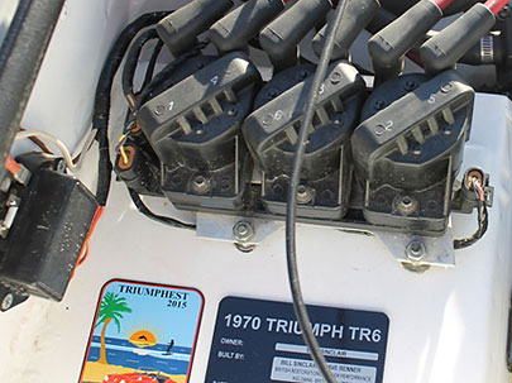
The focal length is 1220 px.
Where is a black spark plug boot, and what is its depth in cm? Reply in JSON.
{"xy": [402, 37], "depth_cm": 86.9}
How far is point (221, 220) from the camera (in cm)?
92.5
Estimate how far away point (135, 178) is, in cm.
91.3
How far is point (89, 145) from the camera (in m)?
0.952
